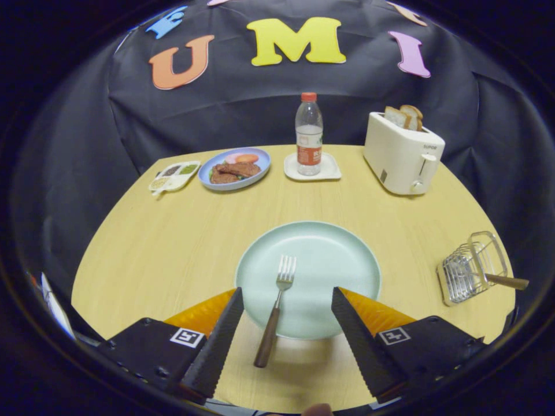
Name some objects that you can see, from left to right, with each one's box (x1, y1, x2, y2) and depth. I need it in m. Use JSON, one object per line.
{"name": "blue plate", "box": [198, 147, 271, 191], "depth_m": 0.503}
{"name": "cooked steak", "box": [210, 164, 239, 184], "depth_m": 0.449}
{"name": "cooked steak", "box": [217, 162, 261, 178], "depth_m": 0.455}
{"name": "light green plate", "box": [235, 221, 381, 340], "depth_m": 0.281}
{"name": "fork with brown handle", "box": [254, 255, 297, 368], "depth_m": 0.275}
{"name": "white tray", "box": [284, 153, 342, 181], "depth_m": 0.479}
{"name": "plastic bottle", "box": [295, 92, 323, 176], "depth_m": 0.350}
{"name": "white toaster", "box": [364, 112, 445, 195], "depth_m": 0.315}
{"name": "bread slice", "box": [384, 106, 411, 128], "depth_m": 0.318}
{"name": "bread slice", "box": [399, 105, 423, 131], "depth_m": 0.307}

